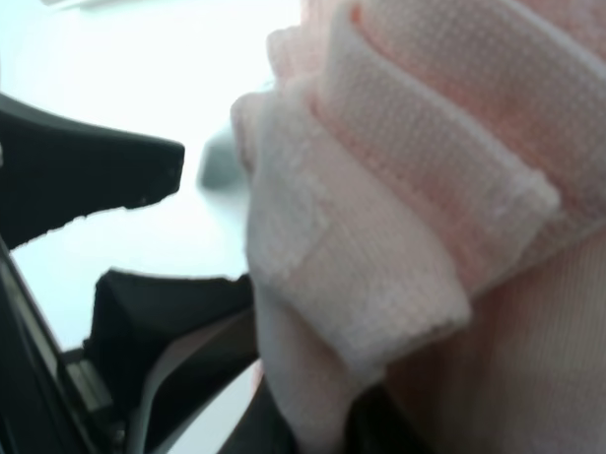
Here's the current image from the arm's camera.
Input: Judging from the image, how far is point (35,259) from point (229,409) in centimeters?
Output: 24.7
Input: Give me the range from the camera to point (121,121). Answer in centimeters.
Output: 29.5
Input: What's farther from the viewpoint: point (70,259) or point (229,409)?
Output: point (70,259)
Input: Of point (176,73) and point (35,259), which is a longer way from the camera?
Output: point (35,259)
Input: I want to know how far point (154,6) is from the camera. Answer in centimeters.
Output: 25.8
Input: distance camera point (118,62)
Answer in centimeters.
Output: 29.0
